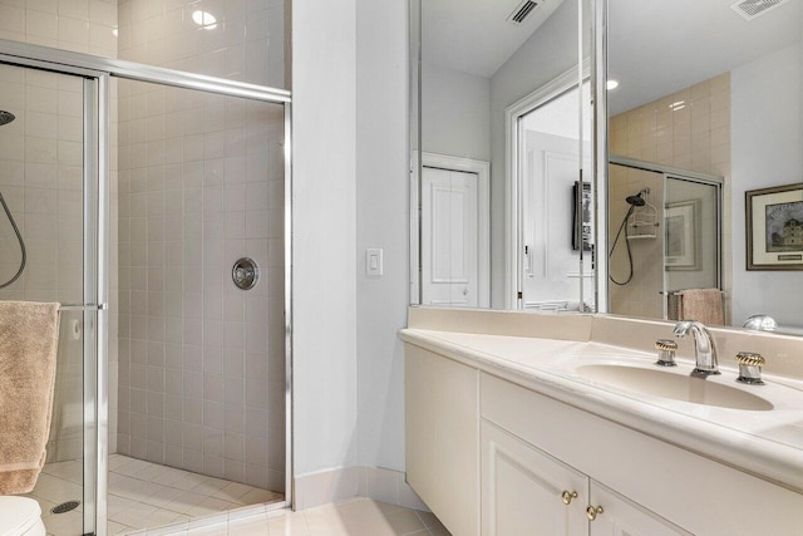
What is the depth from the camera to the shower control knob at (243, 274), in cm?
213.9
